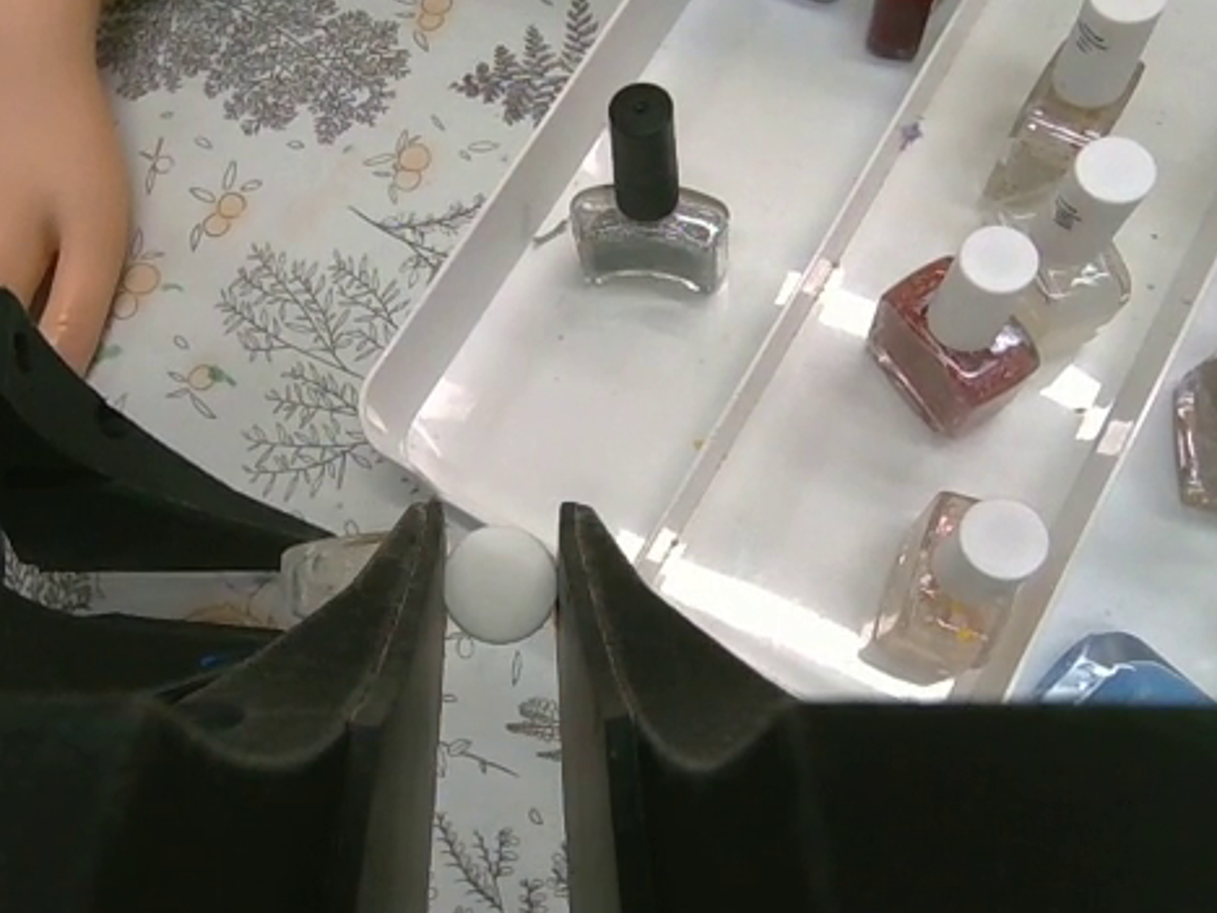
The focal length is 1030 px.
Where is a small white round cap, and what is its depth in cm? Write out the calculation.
Position in the image: (994, 550)
Endpoints: (961, 523), (1021, 583)
Size in pixels = √((1021 - 961)² + (583 - 523)²) = 85 px
Physical size ≈ 1.4 cm
Depth = focal length × physical size / size in pixels = 1030 × 1.4 / 85 = 17.0 cm
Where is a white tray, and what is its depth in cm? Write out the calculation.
Position in the image: (729, 427)
Endpoints: (618, 16), (1183, 321)
Size in pixels = √((1183 - 618)² + (321 - 16)²) = 642 px
Physical size ≈ 16.3 cm
Depth = focal length × physical size / size in pixels = 1030 × 16.3 / 642 = 26.2 cm
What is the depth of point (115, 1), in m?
0.364
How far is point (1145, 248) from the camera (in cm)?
26.5
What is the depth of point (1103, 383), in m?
0.255
